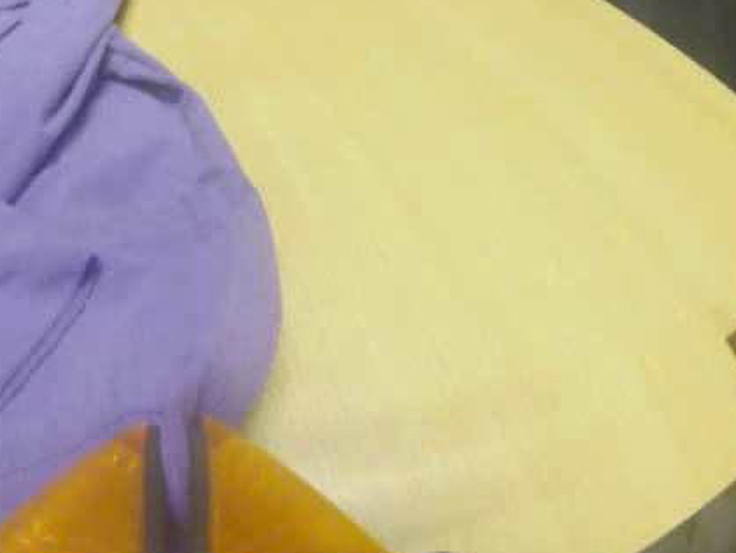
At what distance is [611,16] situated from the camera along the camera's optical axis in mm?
431

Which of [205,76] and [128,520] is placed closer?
[128,520]

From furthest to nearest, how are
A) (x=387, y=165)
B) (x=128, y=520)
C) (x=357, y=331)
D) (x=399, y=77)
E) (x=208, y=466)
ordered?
(x=399, y=77), (x=387, y=165), (x=357, y=331), (x=208, y=466), (x=128, y=520)

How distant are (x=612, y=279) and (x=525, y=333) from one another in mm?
60

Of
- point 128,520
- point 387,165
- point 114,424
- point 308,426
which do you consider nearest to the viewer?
point 128,520

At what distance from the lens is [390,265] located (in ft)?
0.79

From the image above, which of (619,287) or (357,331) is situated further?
(619,287)

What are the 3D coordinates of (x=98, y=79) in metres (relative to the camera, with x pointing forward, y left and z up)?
(0.281, 0.153, 0.130)

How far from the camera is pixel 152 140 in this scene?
261 millimetres

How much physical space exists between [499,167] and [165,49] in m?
0.23

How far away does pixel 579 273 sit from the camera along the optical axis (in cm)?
25.0

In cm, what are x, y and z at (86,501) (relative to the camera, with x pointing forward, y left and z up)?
(10.1, 5.4, -5.7)

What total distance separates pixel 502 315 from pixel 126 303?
150 mm

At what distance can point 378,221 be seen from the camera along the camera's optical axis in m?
0.26

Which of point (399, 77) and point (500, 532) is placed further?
point (399, 77)

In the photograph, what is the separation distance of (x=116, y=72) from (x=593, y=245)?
28.2cm

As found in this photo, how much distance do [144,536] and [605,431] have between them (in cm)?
17.5

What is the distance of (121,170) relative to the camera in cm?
24.6

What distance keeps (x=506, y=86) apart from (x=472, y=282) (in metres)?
0.17

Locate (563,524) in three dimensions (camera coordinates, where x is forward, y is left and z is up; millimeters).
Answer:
(179, -79, -101)

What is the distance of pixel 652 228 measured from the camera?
0.27m

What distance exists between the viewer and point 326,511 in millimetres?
112

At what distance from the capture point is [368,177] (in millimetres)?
271
